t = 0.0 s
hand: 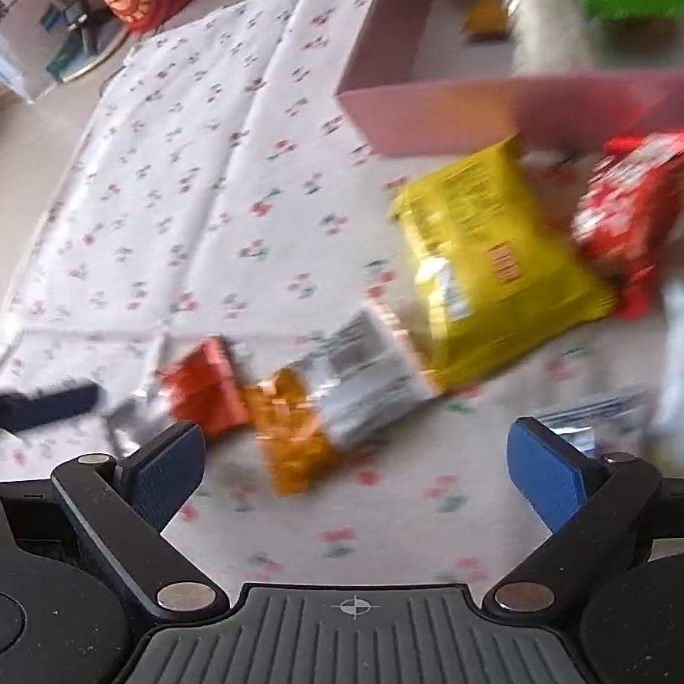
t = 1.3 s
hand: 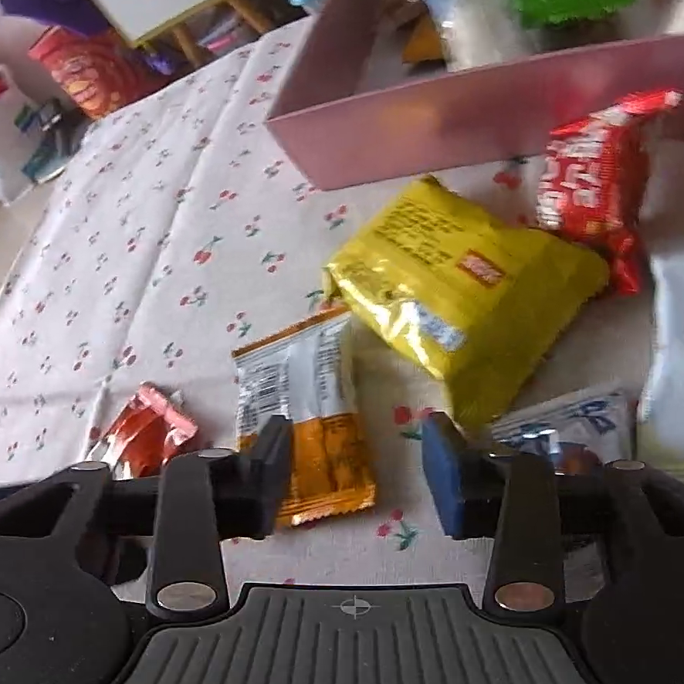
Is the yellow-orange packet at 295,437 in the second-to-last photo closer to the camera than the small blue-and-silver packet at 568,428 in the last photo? no
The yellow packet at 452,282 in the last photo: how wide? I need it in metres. 0.054 metres
